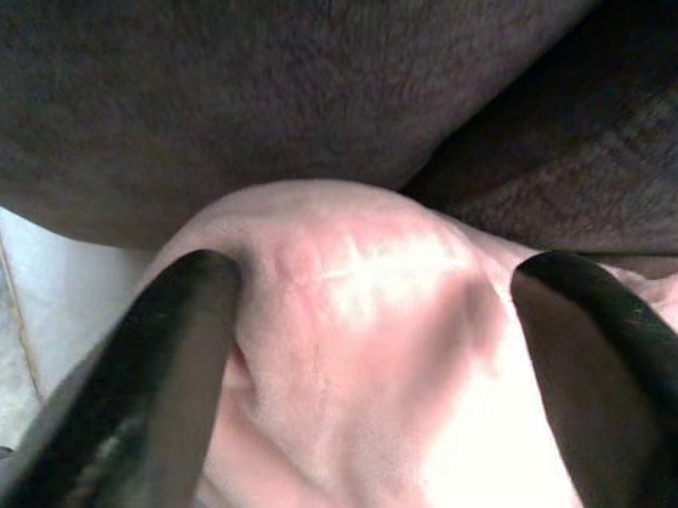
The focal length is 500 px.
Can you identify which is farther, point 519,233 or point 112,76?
point 519,233

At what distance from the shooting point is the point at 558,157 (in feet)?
0.47

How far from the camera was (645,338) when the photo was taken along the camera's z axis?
0.07m

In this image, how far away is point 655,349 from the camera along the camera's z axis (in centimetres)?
6.4

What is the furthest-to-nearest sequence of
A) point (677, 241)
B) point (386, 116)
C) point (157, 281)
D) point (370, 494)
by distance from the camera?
point (677, 241)
point (386, 116)
point (370, 494)
point (157, 281)

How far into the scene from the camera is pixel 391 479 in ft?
0.33

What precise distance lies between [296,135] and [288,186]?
0.02 m

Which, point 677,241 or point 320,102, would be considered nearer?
point 320,102

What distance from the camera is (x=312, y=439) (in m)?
0.10

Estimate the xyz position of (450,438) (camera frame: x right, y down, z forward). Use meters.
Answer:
(0.024, 0.040, 0.106)

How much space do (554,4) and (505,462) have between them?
10.3 cm

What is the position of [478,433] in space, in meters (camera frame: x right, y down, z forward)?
(0.031, 0.040, 0.108)

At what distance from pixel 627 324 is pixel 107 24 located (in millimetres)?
107

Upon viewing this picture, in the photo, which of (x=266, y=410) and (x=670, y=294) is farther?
(x=670, y=294)

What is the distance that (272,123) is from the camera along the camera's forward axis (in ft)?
0.43

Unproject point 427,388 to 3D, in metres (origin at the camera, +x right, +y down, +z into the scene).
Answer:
(0.019, 0.029, 0.105)

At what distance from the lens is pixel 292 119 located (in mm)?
129

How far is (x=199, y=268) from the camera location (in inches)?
3.24

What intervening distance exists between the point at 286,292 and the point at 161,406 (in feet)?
0.12

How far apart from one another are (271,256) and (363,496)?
0.05 metres

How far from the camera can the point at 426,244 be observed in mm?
110

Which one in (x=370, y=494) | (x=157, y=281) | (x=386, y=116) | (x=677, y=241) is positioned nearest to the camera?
(x=157, y=281)

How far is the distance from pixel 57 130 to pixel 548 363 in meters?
0.14
